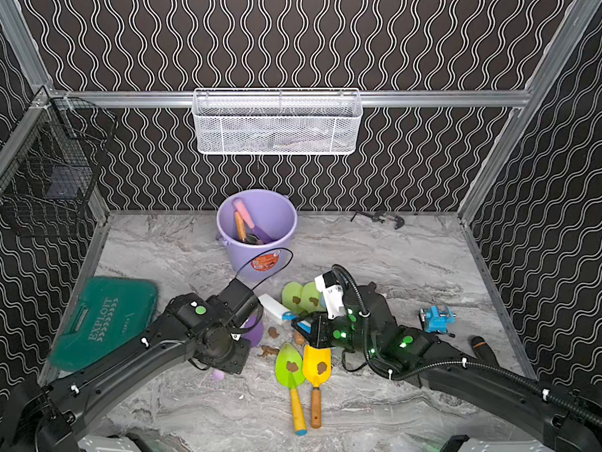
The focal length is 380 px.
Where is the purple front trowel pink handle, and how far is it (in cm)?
(262, 235), 112.8 cm
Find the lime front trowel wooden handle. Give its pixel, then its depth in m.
(241, 225), 1.041 m
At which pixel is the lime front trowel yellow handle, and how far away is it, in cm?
(289, 367), 90.9 cm
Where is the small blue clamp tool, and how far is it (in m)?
(438, 321), 0.944 m
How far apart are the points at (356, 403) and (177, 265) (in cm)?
59.9
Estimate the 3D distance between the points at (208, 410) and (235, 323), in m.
0.333
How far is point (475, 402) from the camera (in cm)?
51.7
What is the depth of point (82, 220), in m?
1.171
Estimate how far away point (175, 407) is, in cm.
85.6
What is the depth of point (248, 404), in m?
0.862
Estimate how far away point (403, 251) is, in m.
1.147
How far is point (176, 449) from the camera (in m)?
0.803
